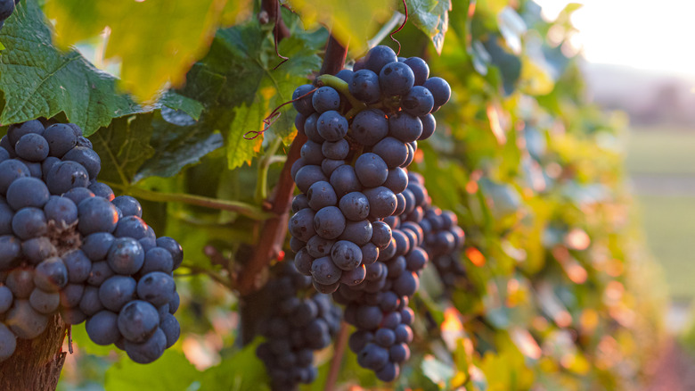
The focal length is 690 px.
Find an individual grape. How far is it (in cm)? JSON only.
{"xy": [27, 193], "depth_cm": 25.1}
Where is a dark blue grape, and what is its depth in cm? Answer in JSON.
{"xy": [67, 177], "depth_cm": 26.1}
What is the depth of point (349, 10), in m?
0.22
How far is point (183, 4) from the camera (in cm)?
23.3
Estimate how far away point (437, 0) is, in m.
0.32
